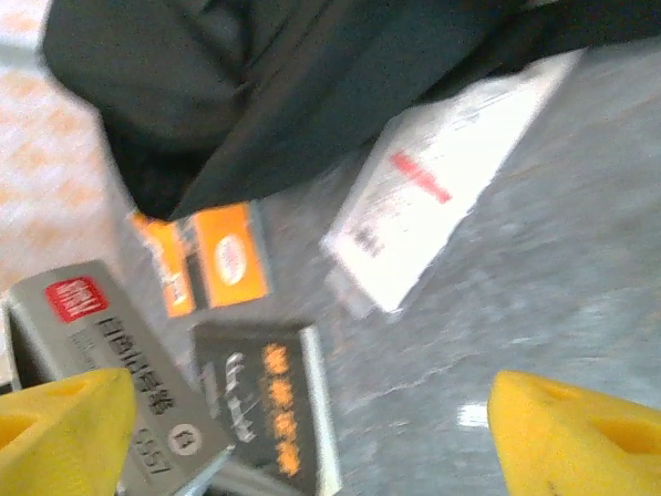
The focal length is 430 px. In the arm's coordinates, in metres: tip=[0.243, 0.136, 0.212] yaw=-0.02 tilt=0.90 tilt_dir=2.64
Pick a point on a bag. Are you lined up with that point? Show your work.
Bag: at (234, 78)
Spot straight below the gripper: (592, 272)
Gap right in the image ≈ -0.178 m
Gap up in the image ≈ 0.116 m
Image right, in the arm's axes = (cos(yaw), sin(yaw)) = (cos(-0.02), sin(-0.02)) = (1.000, -0.020)
Image up, in the arm's axes = (-sin(yaw), cos(yaw)) = (0.020, 1.000)
Move = gap right * image right + gap up * image up = -0.178 * (1.000, -0.020) + 0.116 * (0.020, 1.000) = (-0.176, 0.120) m
New position = tip + move = (0.243, 0.136) + (-0.176, 0.120) = (0.067, 0.256) m
Length of the move = sqrt((-0.176)^2 + 0.120^2) = 0.213 m
Lined up (within 0.02 m)? 0.213 >= 0.02, so no
